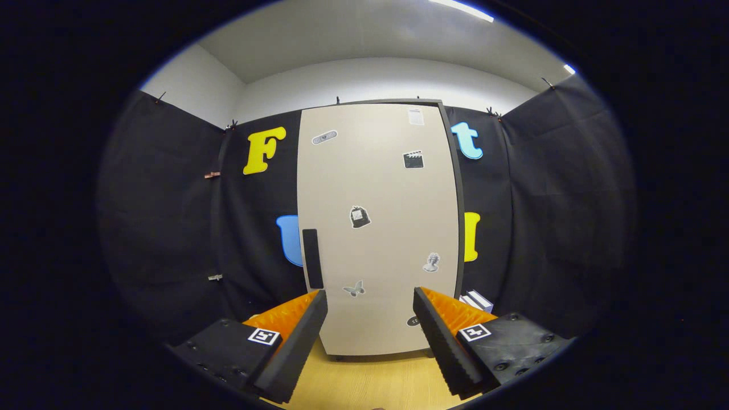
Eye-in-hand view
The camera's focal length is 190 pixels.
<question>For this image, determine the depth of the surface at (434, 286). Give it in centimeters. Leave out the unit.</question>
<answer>36.9</answer>
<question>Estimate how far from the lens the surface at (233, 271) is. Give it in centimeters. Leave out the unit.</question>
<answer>80.7</answer>
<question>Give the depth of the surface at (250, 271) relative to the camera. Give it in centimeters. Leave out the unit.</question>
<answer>83.5</answer>
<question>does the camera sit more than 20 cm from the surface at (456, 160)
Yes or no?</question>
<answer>Yes</answer>
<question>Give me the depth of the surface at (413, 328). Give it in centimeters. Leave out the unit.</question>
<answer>37.9</answer>
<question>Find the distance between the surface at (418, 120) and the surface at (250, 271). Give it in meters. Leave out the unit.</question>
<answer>1.092</answer>
